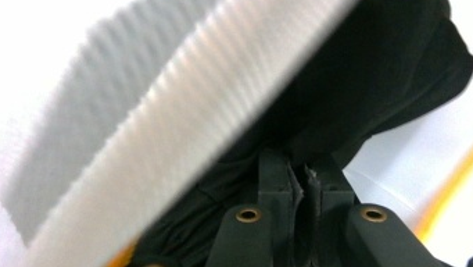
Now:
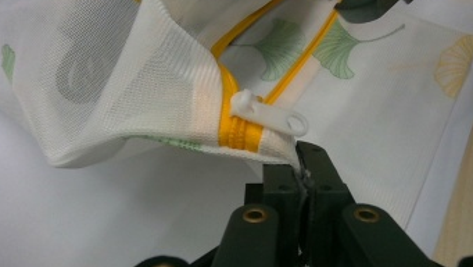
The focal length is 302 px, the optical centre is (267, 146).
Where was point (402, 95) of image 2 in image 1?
out of view
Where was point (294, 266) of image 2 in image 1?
on the gripper
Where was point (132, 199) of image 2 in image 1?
out of view
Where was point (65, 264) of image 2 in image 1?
out of view
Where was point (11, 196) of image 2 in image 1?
out of view
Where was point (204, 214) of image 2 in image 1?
out of view
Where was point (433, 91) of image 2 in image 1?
out of view
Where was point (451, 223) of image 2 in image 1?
out of view
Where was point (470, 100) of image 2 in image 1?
out of view
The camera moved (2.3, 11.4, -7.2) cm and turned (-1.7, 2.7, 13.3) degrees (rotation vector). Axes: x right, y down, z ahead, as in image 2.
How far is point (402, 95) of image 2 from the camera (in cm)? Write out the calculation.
In image 1: out of view, so can't triangulate
Estimated depth ≈ 17.9 cm
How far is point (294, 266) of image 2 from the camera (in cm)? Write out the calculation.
In image 1: it moves with the camera, so can't triangulate
Estimated depth ≈ 7.8 cm
